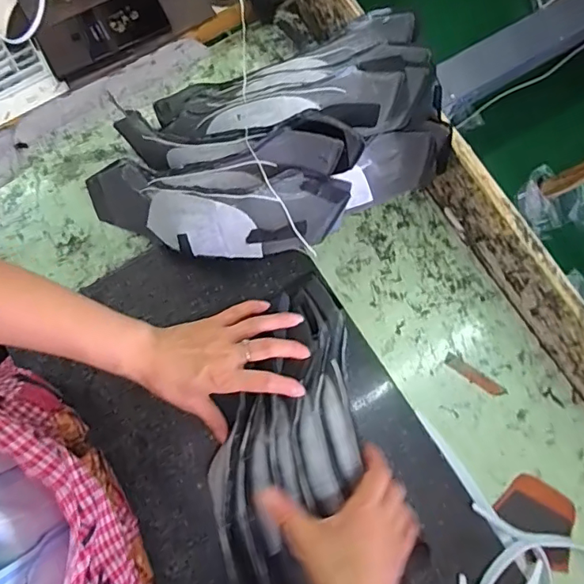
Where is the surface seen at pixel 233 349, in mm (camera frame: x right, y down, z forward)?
(-53, 52, 460)

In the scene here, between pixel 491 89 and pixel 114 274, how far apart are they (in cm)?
112.9

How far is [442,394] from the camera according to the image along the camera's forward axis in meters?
0.591

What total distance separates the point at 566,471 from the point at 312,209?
1.338 feet

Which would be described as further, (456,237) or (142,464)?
(456,237)

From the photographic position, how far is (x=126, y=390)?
54.2 centimetres

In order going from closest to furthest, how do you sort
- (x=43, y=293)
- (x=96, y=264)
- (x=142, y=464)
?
(x=43, y=293) → (x=142, y=464) → (x=96, y=264)

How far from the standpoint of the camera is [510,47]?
121.8 centimetres

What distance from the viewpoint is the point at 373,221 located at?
2.043 ft

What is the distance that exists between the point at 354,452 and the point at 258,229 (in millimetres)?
234

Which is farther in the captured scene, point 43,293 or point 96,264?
point 96,264

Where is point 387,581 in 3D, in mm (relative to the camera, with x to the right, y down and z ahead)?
(74, 227, 411)

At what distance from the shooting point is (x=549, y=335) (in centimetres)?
58.6

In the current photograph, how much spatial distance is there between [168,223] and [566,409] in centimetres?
49.2

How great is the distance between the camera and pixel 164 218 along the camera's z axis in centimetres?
52.3

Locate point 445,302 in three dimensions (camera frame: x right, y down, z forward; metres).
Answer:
(0.181, 0.012, 0.609)

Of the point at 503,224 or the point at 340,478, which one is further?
the point at 503,224

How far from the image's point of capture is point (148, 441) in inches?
21.04

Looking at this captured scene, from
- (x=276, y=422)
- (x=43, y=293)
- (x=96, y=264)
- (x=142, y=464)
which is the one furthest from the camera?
(x=96, y=264)

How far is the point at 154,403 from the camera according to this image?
54.2 centimetres

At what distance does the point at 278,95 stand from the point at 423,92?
15.3 centimetres

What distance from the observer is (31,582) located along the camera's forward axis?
0.253 m

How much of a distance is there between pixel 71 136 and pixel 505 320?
22.71 inches
